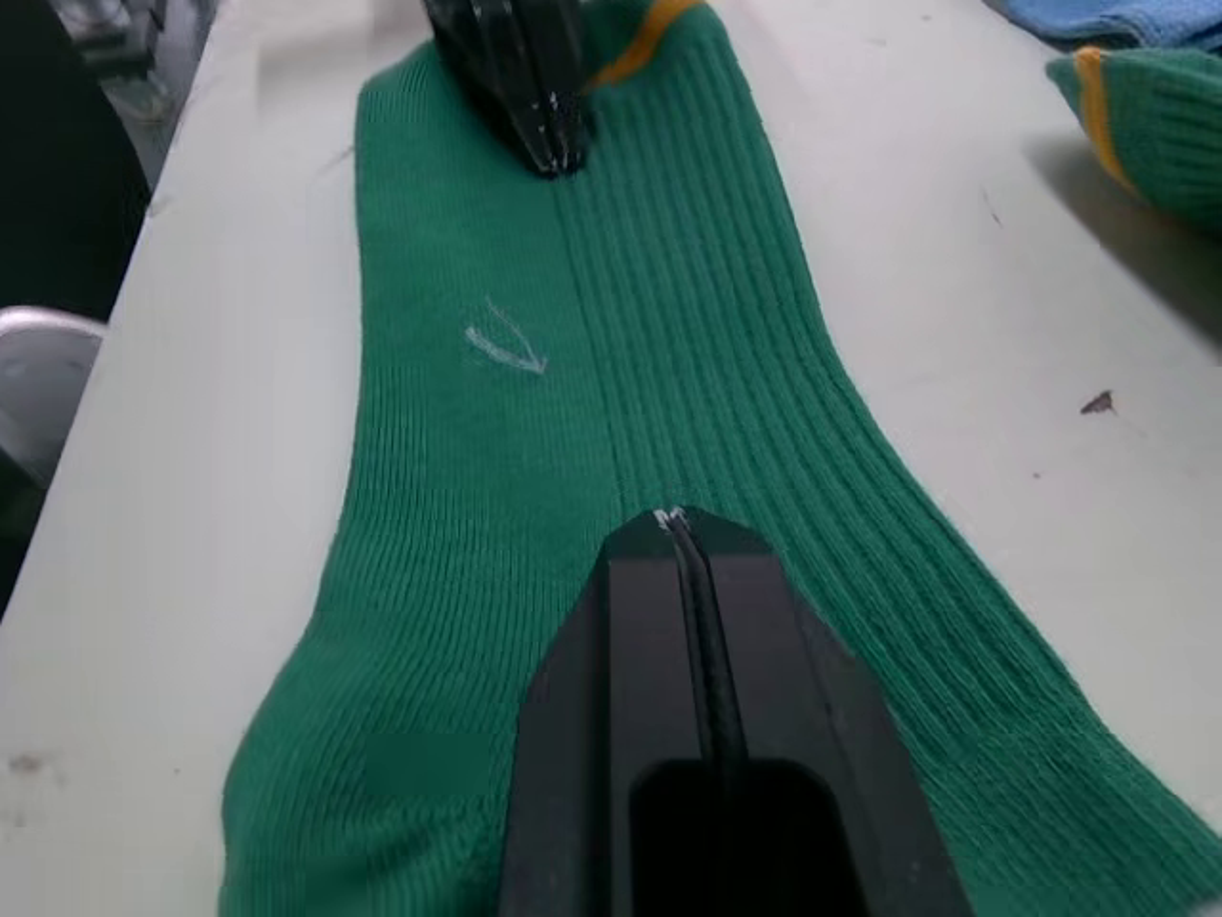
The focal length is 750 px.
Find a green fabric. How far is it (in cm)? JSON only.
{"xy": [1165, 94], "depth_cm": 11.9}
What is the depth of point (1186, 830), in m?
0.07
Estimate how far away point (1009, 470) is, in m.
0.10
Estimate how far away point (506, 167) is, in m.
0.15
